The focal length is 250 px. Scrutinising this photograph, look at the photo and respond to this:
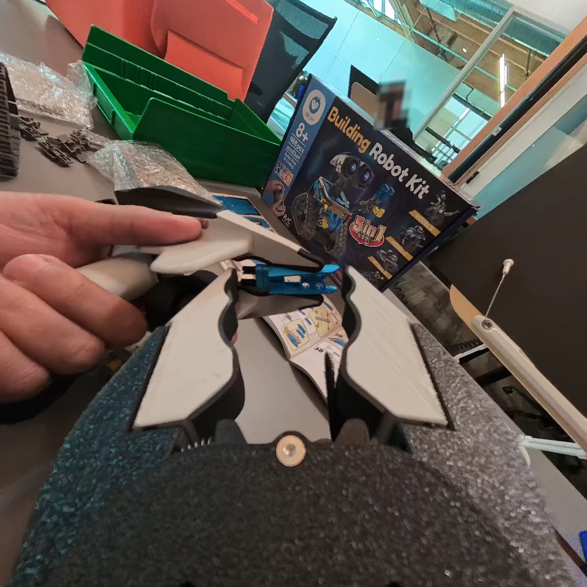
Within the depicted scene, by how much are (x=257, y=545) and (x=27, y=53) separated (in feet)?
2.42

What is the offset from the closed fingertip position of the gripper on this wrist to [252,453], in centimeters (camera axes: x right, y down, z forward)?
(-0.8, 4.8, -10.1)

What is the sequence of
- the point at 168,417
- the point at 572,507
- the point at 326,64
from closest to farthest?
1. the point at 168,417
2. the point at 572,507
3. the point at 326,64

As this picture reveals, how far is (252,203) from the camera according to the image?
497 millimetres

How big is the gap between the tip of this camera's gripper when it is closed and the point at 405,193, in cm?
27.1

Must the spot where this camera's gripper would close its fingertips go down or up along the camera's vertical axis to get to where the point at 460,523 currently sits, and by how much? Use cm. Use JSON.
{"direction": "down", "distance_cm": 5.4}

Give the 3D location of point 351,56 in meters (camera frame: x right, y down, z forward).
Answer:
(0.873, -3.553, 3.691)

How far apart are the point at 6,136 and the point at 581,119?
4494 millimetres

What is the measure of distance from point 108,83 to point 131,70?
4.6cm

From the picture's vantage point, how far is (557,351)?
0.28m

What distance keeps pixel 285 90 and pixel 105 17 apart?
2.267 ft

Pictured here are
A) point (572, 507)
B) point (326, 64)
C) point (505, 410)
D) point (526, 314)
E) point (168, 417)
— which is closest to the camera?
point (168, 417)

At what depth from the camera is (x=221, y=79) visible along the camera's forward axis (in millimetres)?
546

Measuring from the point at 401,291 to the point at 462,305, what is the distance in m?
2.39

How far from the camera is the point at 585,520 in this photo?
1.256 feet

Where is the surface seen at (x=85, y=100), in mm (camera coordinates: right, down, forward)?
(-303, -281, 359)

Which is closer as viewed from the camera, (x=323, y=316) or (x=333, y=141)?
(x=323, y=316)

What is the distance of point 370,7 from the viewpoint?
3.54 meters

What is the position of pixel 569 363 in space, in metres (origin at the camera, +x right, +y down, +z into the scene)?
(0.310, 0.079, 0.277)

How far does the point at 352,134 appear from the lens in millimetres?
365

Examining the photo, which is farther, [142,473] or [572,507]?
[572,507]

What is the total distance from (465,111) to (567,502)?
14.845ft

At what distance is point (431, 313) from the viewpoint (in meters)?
2.57

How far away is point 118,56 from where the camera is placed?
1.326 feet

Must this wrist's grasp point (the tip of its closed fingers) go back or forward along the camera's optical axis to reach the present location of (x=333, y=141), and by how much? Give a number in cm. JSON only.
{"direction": "forward", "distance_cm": 23.6}

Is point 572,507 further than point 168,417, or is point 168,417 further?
point 572,507

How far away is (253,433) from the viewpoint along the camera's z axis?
213mm
